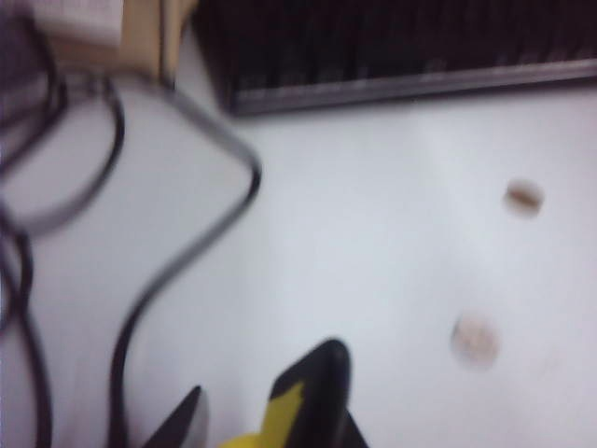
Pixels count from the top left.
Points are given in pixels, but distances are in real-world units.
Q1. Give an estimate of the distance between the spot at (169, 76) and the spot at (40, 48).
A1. 2.7 in

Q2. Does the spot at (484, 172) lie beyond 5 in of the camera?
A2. Yes

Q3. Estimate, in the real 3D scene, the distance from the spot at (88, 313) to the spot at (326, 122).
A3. 6.5 in

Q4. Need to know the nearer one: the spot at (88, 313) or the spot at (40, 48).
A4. The spot at (88, 313)

